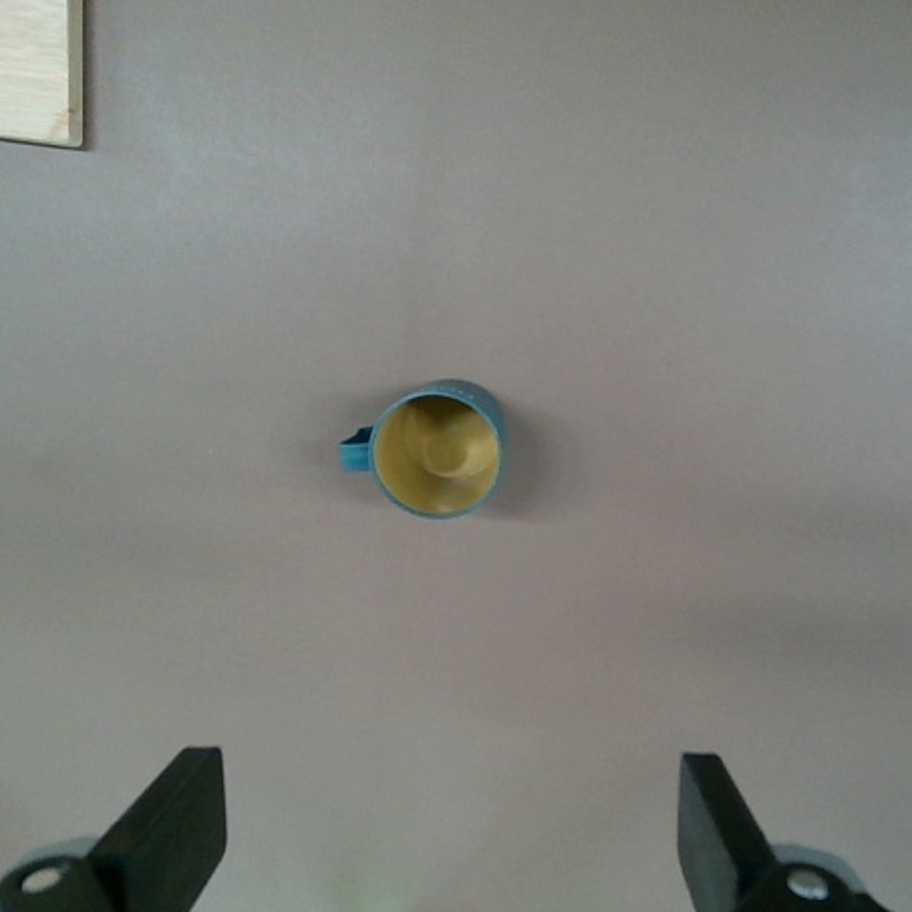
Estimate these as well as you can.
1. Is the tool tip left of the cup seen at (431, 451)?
no
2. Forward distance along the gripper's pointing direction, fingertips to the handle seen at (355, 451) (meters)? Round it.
0.34 m
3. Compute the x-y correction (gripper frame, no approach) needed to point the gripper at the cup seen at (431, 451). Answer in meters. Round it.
0.04 m left and 0.04 m up
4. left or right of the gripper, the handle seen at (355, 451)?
left
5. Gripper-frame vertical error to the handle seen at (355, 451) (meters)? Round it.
0.04 m up
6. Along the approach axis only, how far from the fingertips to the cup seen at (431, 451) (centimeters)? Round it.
42 cm
